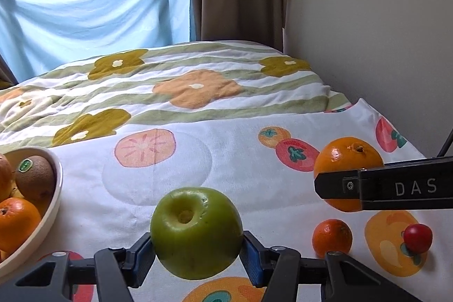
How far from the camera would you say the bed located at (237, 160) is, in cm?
~30.3 cm
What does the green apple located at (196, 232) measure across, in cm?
~4.6 cm
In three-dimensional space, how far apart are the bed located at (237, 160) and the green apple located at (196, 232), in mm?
~195 mm
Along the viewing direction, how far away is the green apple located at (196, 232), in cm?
~11.9 cm
